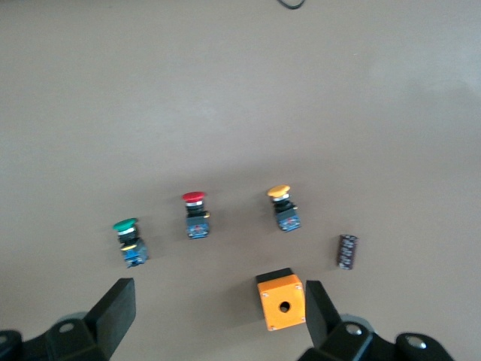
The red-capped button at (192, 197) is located 0.344m from the end effector's fingertips.
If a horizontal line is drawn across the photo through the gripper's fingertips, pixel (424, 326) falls below it.
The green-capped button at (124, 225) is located 0.377m from the end effector's fingertips.
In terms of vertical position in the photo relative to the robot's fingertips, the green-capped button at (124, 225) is further up.
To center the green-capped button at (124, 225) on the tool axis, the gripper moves 0.186m left and 0.052m down.
